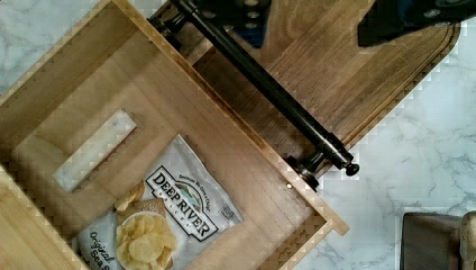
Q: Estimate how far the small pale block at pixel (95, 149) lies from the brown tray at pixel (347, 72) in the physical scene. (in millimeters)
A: Estimated: 326mm.
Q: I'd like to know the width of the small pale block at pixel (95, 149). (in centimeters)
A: Just about 3cm.
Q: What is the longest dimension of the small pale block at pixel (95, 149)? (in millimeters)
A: close to 115mm
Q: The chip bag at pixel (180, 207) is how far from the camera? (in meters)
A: Roughly 0.40m.
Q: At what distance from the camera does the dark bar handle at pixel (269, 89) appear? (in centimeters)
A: Roughly 38cm.
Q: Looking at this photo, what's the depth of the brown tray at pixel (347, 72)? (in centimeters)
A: About 45cm.
